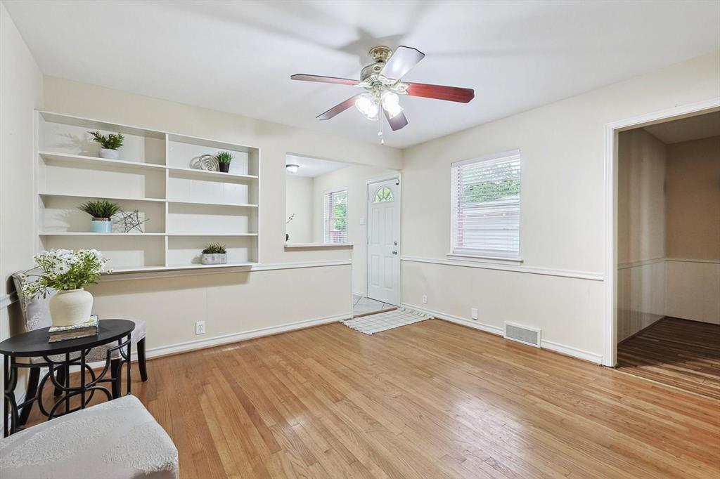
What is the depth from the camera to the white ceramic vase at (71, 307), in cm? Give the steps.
Opposite edges: (49, 307), (93, 307)
True size parallel to the image plane ≈ 25.1 cm
Size in the image = 93 - 49 = 44 px
Focal length ≈ 330 px
Distance from the camera = focal length · true size / size in the image = 330 · 25.1 / 44 = 188.2 cm
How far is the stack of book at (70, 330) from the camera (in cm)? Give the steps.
Opposite edges: (48, 332), (98, 324)
True size parallel to the image plane ≈ 28.6 cm
Size in the image = √((98 - 48)² + (332 - 324)²) = 51 px
Distance from the camera = focal length · true size / size in the image = 330 · 28.6 / 51 = 185.1 cm
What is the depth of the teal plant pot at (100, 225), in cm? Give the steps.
Opposite edges: (90, 225), (111, 225)
True size parallel to the image plane ≈ 18.1 cm
Size in the image = 111 - 90 = 21 px
Distance from the camera = focal length · true size / size in the image = 330 · 18.1 / 21 = 284.4 cm
